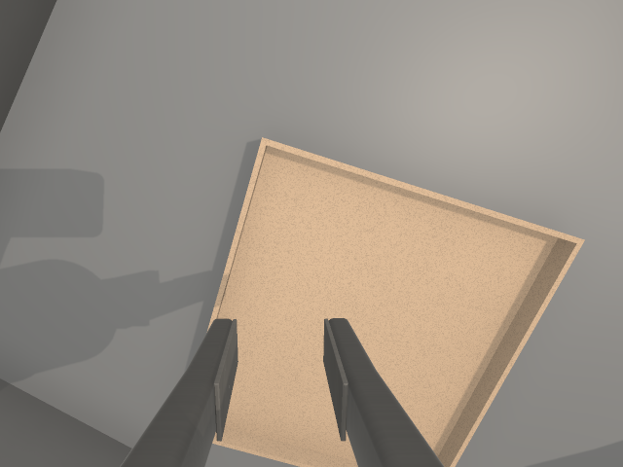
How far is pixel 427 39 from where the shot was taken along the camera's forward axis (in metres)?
0.192

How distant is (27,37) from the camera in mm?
165

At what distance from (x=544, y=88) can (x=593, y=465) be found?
0.286m

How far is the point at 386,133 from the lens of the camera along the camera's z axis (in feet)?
0.665

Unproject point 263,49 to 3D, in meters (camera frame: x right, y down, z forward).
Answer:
(-0.028, -0.105, 0.185)

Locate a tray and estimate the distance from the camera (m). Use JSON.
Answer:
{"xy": [396, 292], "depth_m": 0.226}

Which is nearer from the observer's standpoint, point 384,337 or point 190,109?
point 190,109

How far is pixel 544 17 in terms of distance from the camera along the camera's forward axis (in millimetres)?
194

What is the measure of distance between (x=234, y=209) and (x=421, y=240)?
12.1 cm

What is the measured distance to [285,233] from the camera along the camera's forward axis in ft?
0.690

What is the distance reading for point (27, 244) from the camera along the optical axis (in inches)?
7.92

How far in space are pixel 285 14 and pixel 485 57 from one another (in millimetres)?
115

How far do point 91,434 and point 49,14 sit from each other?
28.7cm

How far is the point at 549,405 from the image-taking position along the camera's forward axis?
26.2cm

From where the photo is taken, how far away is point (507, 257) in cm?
22.6

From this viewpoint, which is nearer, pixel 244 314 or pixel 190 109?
pixel 190 109

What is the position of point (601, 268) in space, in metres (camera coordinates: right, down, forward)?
(0.187, 0.023, 0.236)

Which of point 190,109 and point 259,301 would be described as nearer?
point 190,109
